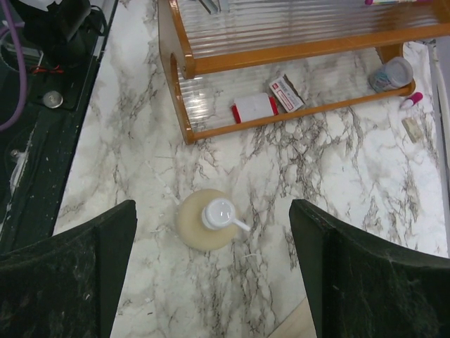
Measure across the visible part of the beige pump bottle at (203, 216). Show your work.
True span: about 7.3 cm
Opposite edges: (189, 196), (224, 245)
Span in the image = sqrt((224 - 189)^2 + (245 - 196)^2) = 60 px
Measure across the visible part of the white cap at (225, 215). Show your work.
True span: about 2.7 cm
Opposite edges: (225, 227), (226, 199)
Span in the image = sqrt((226 - 225)^2 + (227 - 199)^2) = 28 px
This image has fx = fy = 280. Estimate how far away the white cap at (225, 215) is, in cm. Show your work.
Distance from the camera = focal length * true span / span in the image = 280 * 2.7 / 28 = 27.0 cm
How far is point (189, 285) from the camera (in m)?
0.424
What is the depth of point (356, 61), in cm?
60.4
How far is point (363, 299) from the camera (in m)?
0.075
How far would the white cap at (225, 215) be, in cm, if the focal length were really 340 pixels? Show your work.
Distance from the camera = focal length * true span / span in the image = 340 * 2.7 / 28 = 32.8 cm
